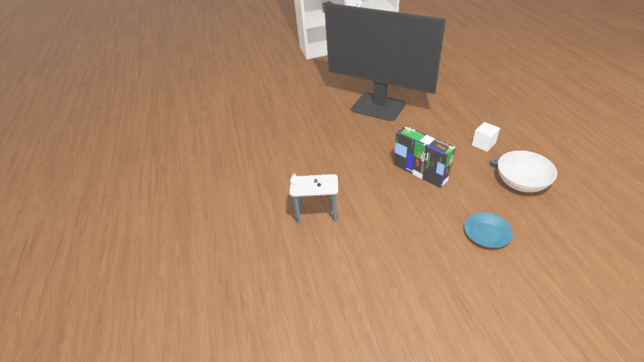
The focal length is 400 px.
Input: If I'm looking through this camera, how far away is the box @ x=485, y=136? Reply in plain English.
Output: Approximately 5.1 feet.
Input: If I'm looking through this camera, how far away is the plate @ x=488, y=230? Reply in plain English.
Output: Approximately 4.3 feet.
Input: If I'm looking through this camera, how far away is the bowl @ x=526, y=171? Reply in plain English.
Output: Approximately 4.9 feet.
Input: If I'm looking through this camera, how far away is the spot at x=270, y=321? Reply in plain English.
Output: Approximately 3.7 feet.
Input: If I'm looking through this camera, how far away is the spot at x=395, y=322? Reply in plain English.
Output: Approximately 3.6 feet.
